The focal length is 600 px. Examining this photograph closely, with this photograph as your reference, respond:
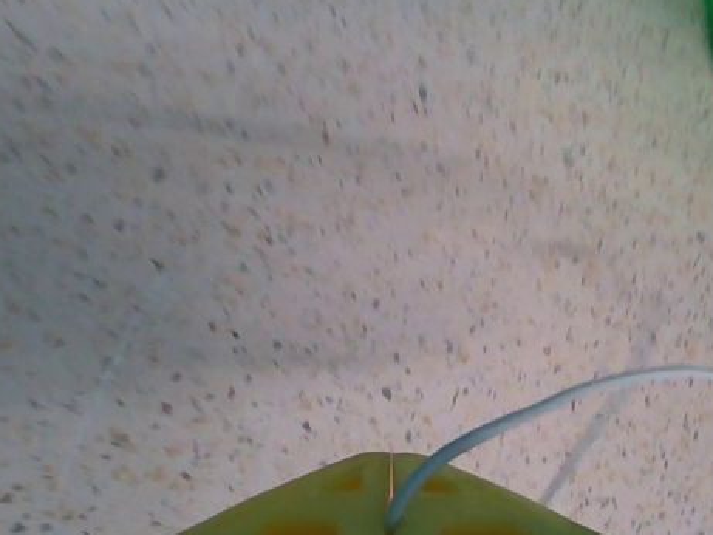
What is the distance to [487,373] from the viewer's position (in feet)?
0.67

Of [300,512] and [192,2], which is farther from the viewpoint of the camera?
[192,2]

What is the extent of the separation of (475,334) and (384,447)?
0.162 ft

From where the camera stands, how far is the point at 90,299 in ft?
0.55

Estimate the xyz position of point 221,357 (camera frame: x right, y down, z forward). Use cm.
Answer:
(-3.9, 2.6, 17.8)

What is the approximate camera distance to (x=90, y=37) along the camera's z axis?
179 mm

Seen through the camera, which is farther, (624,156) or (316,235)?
(624,156)

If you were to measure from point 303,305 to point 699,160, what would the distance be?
18.7 cm

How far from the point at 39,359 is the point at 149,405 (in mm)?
31

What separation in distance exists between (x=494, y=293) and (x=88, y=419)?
13.3cm

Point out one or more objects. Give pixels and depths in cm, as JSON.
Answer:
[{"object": "speckled table", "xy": [200, 204], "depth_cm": 18.2}]

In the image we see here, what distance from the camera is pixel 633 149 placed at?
242 millimetres

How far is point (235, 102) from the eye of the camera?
190mm

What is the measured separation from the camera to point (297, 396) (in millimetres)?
183

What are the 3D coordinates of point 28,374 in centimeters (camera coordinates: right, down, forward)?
(-8.6, 2.8, 16.1)

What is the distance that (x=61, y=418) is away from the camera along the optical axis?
162 mm

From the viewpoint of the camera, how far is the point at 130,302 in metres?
0.17
